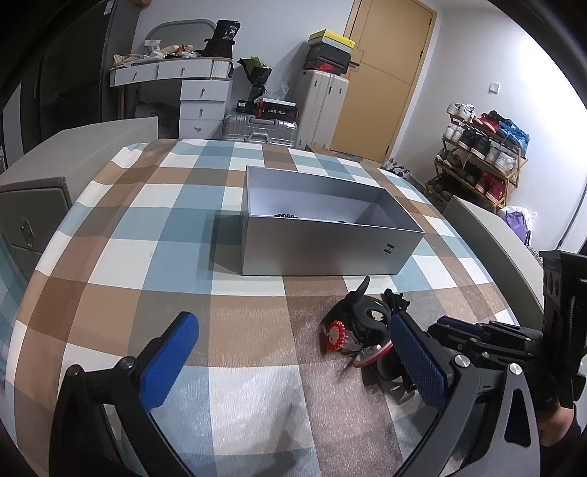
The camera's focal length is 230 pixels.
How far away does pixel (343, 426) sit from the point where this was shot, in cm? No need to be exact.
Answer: Roughly 12 cm.
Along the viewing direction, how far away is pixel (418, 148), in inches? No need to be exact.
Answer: Around 74 in.
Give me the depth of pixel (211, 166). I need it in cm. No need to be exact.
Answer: About 35 cm.
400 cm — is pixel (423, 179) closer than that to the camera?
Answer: Yep.
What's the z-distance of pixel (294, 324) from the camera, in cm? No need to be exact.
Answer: 17 cm.
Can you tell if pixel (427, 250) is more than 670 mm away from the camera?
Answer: Nope.
